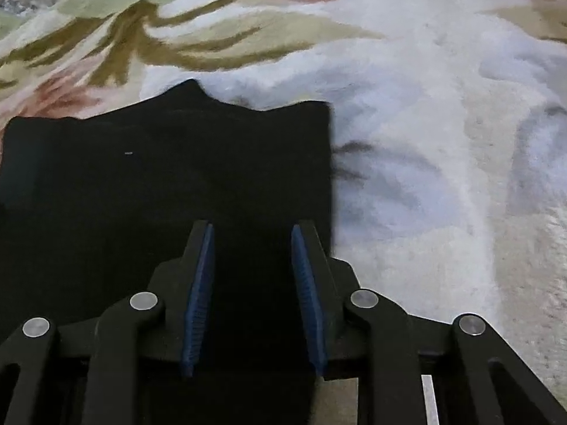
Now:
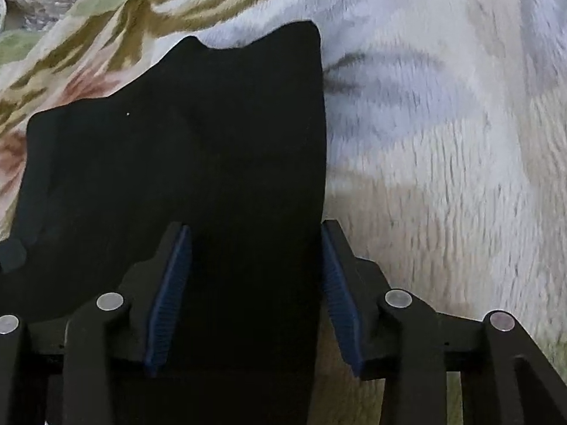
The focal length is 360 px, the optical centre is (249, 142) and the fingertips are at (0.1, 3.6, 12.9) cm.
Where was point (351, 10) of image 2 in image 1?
[361, 97]
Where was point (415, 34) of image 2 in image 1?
[419, 136]
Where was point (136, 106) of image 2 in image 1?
[140, 146]
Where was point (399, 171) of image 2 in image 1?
[395, 266]
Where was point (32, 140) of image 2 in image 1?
[11, 143]
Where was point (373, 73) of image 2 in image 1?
[377, 167]
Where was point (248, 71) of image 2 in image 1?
[261, 138]
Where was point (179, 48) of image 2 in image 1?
[180, 90]
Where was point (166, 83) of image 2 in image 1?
[172, 130]
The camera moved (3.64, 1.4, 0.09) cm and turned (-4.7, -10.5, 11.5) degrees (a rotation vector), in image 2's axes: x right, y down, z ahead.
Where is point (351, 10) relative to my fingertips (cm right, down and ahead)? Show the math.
Same point in image 1: (361, 97)
Lens distortion: noticeable, but triangulation still works here
With the camera's turn undone = (361, 97) rotated by (4.7, 10.5, -11.5) degrees = (425, 31)
Shift in x = 425 - 351 = 74 px
Pixels from centre = 425 - 249 = 176 px
Depth = (focal length * move right - pixels from centre * move ahead) / shift = (360 * 3.64 - 176 * 0.09) / 74 = (1310.4 - 15.84) / 74 = 1294.56 / 74 = 17.5 cm
Right of the camera: about 5.3 cm
Down from the camera: about -6.9 cm
From the fingertips = (right, down, depth) - fingertips = (5.3, -6.9, 17.5) - (0.1, 3.6, 12.9) = (5.2, -10.5, 4.6) cm
Between the fingers? no
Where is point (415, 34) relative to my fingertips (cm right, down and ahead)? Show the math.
Same point in image 1: (419, 136)
Lens distortion: noticeable, but triangulation still works here
With the camera's turn undone = (419, 136) rotated by (4.7, 10.5, -11.5) degrees = (502, 59)
Shift in x = 502 - 415 = 87 px
Pixels from centre = 502 - 249 = 253 px
Depth = (focal length * move right - pixels from centre * move ahead) / shift = (360 * 3.64 - 253 * 0.09) / 87 = (1310.4 - 22.77) / 87 = 1287.63 / 87 = 14.8 cm
Right of the camera: about 7.6 cm
Down from the camera: about -4.9 cm
From the fingertips = (right, down, depth) - fingertips = (7.6, -4.9, 14.8) - (0.1, 3.6, 12.9) = (7.5, -8.5, 1.9) cm
Between the fingers? no
